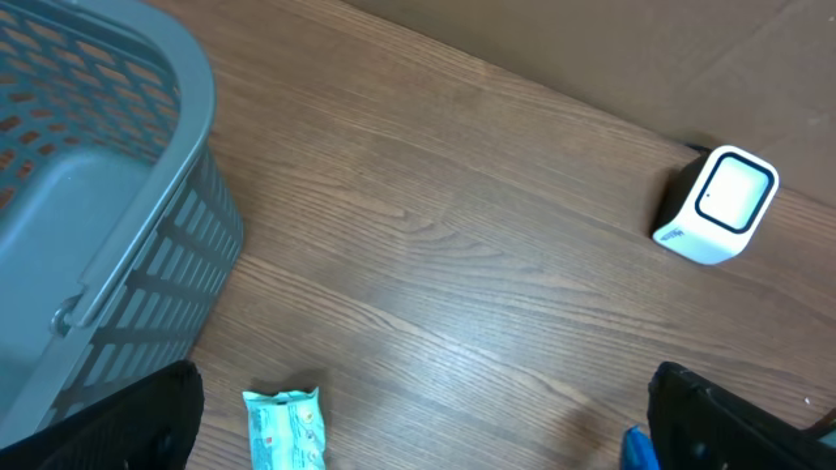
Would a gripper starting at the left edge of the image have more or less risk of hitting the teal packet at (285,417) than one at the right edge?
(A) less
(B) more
B
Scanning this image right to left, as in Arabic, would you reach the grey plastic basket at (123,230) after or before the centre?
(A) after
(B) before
A
